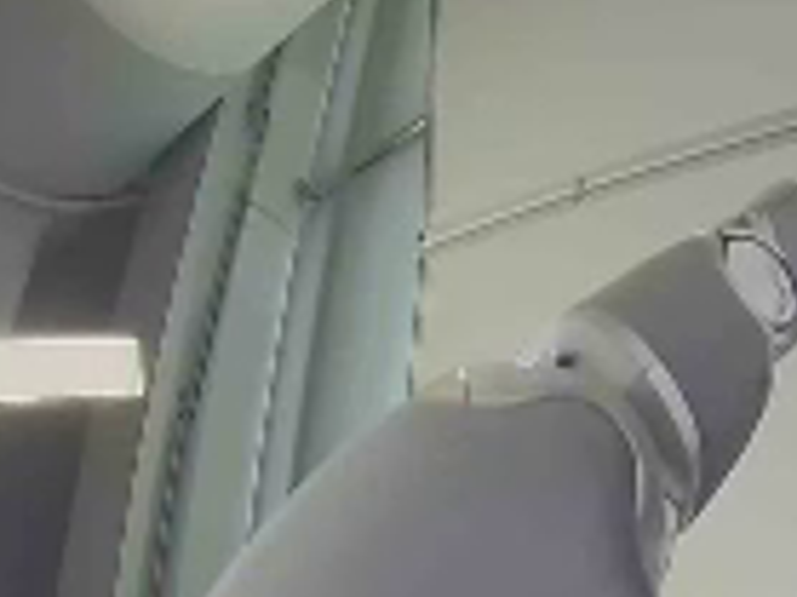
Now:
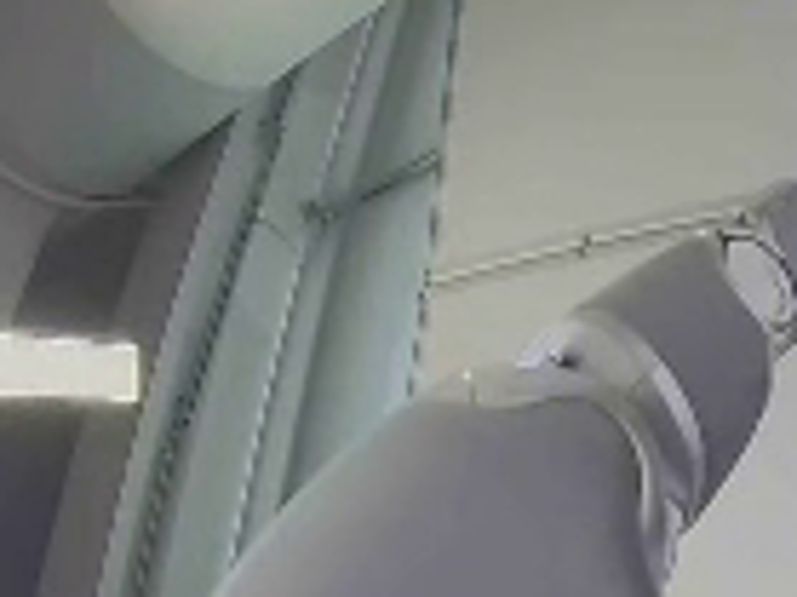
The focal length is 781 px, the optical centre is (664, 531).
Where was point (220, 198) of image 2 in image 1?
[211, 186]
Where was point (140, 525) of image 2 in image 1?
[154, 518]
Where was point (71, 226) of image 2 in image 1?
[65, 229]
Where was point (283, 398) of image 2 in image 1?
[288, 378]
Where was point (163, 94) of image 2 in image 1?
[147, 88]
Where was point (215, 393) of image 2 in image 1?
[219, 380]
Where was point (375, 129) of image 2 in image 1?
[362, 101]
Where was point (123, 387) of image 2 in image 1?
[128, 382]
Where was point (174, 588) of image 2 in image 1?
[192, 577]
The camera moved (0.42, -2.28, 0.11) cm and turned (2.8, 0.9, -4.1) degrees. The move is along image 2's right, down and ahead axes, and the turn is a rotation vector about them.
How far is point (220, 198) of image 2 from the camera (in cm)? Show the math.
Same point in image 1: (211, 186)
Lens distortion: too large to triangulate
Estimated depth ≈ 188.7 cm
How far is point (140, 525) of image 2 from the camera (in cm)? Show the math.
Same point in image 1: (154, 518)
Lens distortion: too large to triangulate
Estimated depth ≈ 165.1 cm
